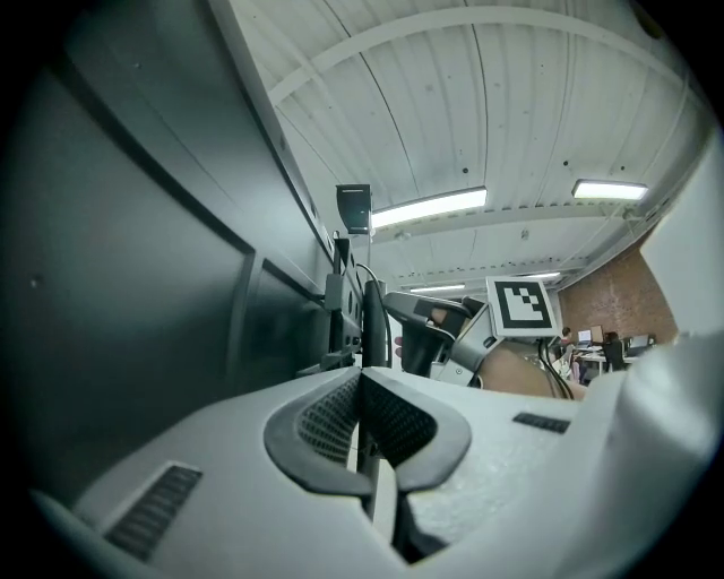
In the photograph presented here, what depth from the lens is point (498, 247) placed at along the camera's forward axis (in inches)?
98.30

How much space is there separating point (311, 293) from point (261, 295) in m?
0.131

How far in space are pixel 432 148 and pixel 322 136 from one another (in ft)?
3.026

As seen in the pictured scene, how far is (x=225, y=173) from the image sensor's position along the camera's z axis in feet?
0.343

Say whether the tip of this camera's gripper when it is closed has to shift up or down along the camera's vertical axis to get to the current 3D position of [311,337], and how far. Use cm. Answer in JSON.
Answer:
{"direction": "down", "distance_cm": 3.7}

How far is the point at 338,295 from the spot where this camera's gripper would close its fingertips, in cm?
7.5

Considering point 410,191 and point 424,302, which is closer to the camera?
point 424,302

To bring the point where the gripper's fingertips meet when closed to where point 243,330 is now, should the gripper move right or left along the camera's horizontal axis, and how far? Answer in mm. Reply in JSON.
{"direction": "left", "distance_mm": 112}

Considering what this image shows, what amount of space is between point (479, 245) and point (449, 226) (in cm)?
107.9

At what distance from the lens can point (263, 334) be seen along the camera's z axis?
0.163 metres

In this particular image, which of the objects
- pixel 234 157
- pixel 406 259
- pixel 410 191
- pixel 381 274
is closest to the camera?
pixel 234 157

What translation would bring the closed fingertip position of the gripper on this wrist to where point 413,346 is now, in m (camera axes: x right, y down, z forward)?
(0.061, 0.023, 0.100)

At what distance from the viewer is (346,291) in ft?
0.590

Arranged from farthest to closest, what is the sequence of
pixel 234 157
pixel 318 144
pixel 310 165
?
pixel 310 165 > pixel 318 144 > pixel 234 157

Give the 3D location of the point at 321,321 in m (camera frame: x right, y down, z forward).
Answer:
(-0.083, 0.074, 0.362)

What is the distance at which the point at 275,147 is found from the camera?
16.9 centimetres

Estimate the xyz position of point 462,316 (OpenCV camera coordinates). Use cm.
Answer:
(10.2, 2.8, 15.6)

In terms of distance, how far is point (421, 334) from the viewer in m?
0.207

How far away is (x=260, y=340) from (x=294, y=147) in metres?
1.711

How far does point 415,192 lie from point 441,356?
75.54 inches

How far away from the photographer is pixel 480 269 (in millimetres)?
3446

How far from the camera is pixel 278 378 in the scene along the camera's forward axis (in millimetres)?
182

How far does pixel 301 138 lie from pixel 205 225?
162.1 cm

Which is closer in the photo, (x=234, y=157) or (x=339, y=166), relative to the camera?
(x=234, y=157)

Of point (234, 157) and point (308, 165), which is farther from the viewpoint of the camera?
point (308, 165)

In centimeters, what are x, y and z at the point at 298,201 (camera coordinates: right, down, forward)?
(-10.2, -14.2, 25.6)

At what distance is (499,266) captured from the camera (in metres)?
3.200
